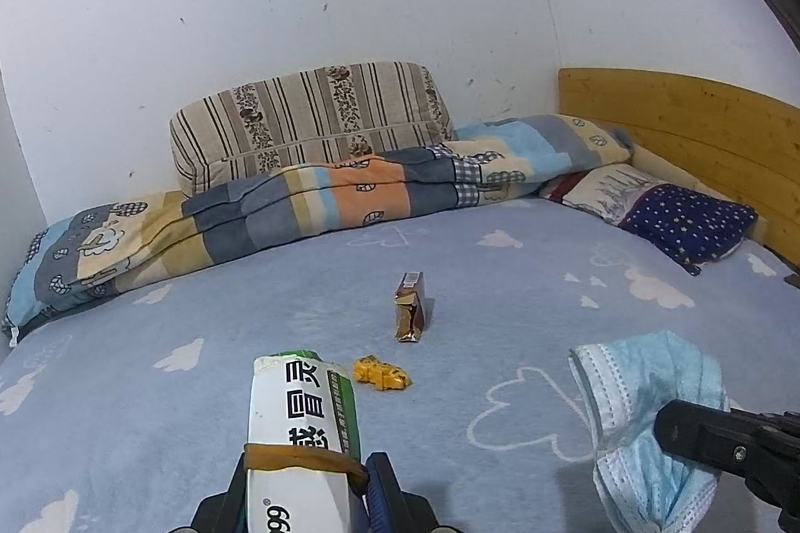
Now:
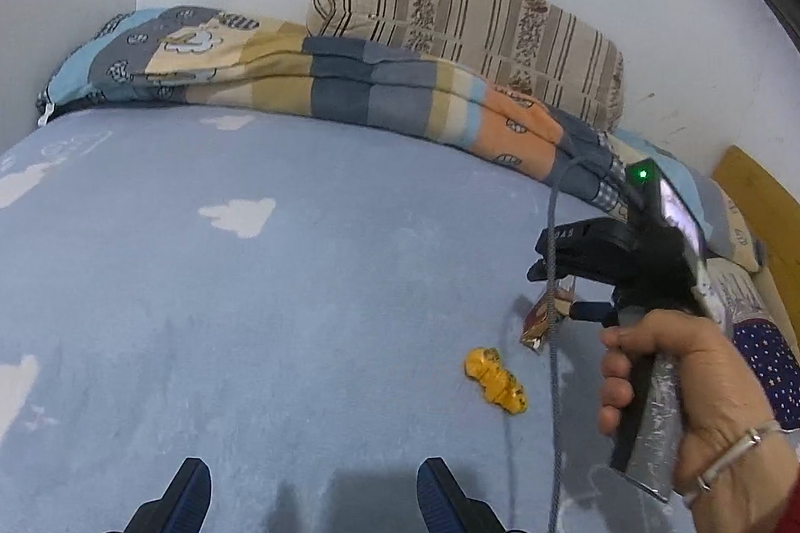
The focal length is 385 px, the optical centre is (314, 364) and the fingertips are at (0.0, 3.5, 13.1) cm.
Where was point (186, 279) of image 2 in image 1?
[157, 408]
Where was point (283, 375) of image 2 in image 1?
[231, 434]
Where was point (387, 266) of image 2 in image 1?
[288, 342]
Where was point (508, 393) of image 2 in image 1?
[387, 376]
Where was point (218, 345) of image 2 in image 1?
[187, 435]
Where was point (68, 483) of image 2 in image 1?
out of view
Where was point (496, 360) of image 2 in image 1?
[372, 361]
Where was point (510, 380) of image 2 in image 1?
[384, 367]
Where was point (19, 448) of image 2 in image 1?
out of view
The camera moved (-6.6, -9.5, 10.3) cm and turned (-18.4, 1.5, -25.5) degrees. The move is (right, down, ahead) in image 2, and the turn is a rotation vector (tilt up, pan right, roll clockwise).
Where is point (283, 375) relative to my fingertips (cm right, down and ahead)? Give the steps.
Match in image 1: (231, 434)
Lens distortion: small
Corrected for the turn = (231, 434) rotated by (18.4, -1.5, 25.5) degrees = (225, 268)
Shift in y = 268 - 375 = -107 px
Pixels from centre = 268 - 364 = -96 px
Depth = (focal length * move down - pixels from centre * move ahead) / shift = (385 * (-9.5) - (-96) * 10.3) / (-107) = (-3657.5 - (-988.8)) / (-107) = -2668.7 / (-107) = 24.9 cm
Right of the camera = (x - centre x) * depth / focal length = (283 - 314) * 24.9 / 385 = -2.0 cm
Down from the camera = (y - centre y) * depth / focal length = (375 - 364) * 24.9 / 385 = 0.7 cm
Offset = (right, down, depth) - fingertips = (-2.0, 0.7, 24.9) - (0.0, 3.5, 13.1) = (-2.0, -2.8, 11.8) cm
Between the fingers? no
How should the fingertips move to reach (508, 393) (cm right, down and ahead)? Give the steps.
Match in image 1: (387, 376)
Lens distortion: too large to triangulate
Depth by eye: about 25.7 cm
Right of the camera: about 14.3 cm
Down from the camera: about 2.2 cm
Offset = (right, down, depth) - fingertips = (14.3, 2.2, 25.7) - (0.0, 3.5, 13.1) = (14.3, -1.3, 12.6) cm
Between the fingers? no
